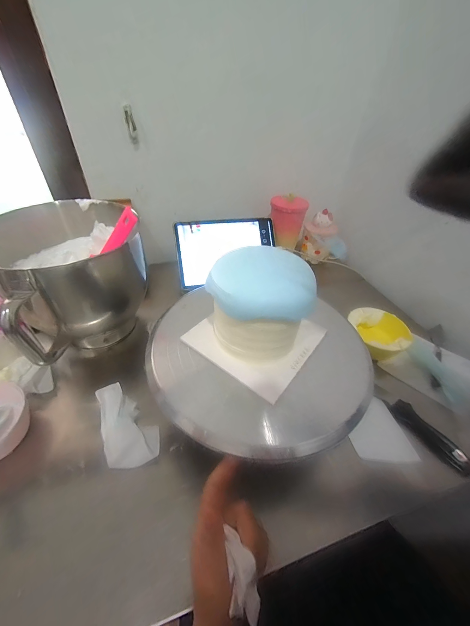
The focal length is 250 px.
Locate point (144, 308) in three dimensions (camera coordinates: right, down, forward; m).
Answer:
(-0.219, -0.010, 0.610)

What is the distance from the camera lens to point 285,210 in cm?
63.9

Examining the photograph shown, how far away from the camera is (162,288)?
2.113 feet

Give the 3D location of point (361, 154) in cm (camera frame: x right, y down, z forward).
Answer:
(34.7, -43.6, 69.5)

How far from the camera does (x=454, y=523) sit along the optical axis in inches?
22.16

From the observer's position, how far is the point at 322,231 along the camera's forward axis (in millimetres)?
699

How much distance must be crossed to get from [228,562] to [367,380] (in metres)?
0.232

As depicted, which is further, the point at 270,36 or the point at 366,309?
the point at 270,36

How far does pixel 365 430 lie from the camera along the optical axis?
412 mm

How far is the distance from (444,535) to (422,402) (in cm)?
38.8

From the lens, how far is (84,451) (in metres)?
0.372

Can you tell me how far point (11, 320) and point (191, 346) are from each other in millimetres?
226

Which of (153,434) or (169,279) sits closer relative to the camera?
(153,434)

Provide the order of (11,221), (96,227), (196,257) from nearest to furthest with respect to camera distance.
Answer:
(11,221) → (96,227) → (196,257)

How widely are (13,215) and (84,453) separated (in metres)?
0.384

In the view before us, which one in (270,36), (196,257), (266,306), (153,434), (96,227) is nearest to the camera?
(266,306)

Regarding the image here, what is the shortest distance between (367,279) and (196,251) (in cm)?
49.1

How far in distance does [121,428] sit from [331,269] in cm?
63.2

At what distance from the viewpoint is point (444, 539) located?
0.566m

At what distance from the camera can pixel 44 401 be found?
1.408 feet

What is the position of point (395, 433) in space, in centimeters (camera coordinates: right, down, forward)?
(25.1, 18.8, 39.5)

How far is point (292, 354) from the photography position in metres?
0.323

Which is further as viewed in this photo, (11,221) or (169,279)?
(169,279)
